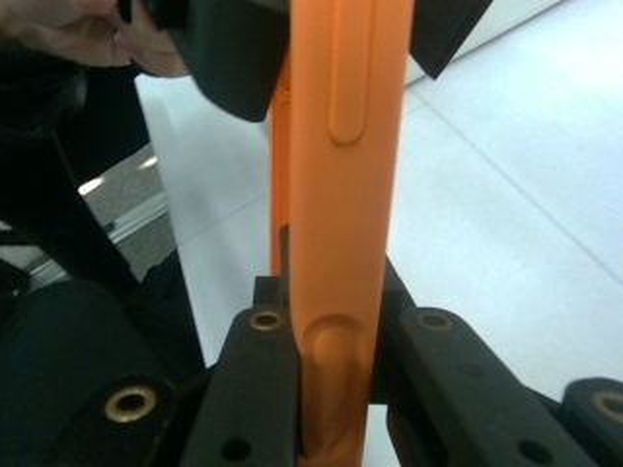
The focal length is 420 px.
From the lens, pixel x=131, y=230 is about 132 centimeters away.
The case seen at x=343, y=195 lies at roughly 6 centimeters from the camera.
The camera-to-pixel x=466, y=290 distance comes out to 22 centimeters.
